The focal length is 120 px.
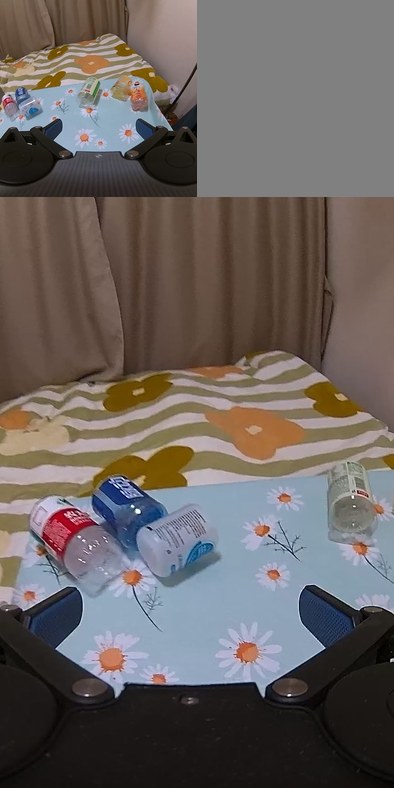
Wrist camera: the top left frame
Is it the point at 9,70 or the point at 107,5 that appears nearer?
the point at 9,70

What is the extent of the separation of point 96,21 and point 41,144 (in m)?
1.537

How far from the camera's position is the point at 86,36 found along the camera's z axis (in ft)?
4.373

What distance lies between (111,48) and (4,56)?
1.519 metres

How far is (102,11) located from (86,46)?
1.796 feet

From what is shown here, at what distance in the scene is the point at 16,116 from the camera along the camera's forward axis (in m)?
0.382

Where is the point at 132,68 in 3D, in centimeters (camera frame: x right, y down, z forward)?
(23.1, -20.4, 74.0)

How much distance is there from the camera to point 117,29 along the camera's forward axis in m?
1.284

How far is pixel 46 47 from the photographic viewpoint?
1.231 metres

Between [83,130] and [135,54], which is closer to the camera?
[83,130]

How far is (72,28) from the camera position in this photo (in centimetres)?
121.1

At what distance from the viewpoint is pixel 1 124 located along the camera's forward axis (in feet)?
1.162

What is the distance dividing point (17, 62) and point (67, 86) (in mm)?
1088

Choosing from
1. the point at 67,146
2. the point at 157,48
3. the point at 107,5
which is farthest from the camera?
the point at 107,5

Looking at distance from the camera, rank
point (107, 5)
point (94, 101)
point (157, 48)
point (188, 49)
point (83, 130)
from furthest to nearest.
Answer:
point (107, 5), point (157, 48), point (188, 49), point (94, 101), point (83, 130)

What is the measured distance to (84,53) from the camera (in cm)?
101.9

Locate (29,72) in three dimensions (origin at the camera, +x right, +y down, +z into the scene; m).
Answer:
(-0.637, -0.234, 0.911)

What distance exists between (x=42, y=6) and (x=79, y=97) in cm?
119.5

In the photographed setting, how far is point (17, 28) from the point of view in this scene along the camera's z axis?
0.972 metres

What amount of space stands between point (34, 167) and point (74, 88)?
44.9cm

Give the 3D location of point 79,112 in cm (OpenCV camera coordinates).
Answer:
(-6.6, 4.9, 39.4)

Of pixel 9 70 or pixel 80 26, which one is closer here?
pixel 9 70

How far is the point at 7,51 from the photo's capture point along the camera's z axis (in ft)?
3.833
